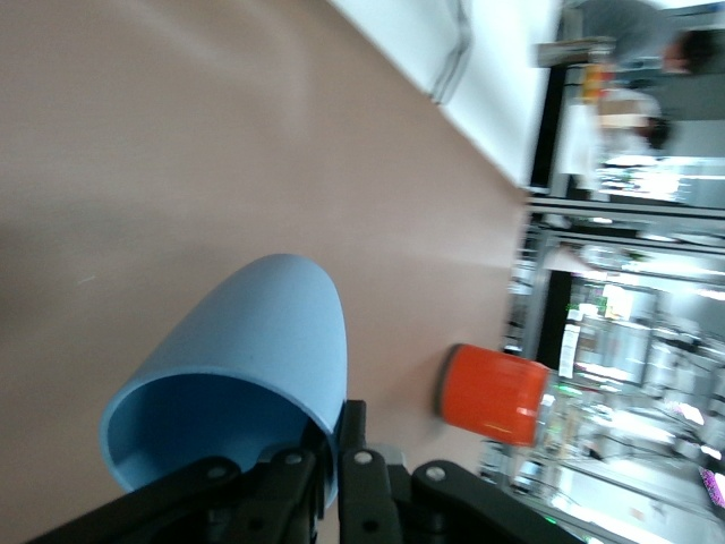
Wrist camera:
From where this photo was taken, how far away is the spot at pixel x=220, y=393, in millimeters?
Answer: 186
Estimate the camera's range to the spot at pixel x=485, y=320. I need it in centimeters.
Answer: 113.4
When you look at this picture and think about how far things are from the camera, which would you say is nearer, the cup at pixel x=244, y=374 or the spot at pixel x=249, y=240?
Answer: cup at pixel x=244, y=374
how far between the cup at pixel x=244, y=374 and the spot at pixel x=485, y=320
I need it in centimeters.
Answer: 107.5
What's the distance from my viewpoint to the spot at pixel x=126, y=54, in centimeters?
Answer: 29.1
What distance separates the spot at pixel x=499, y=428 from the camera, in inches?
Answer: 32.9
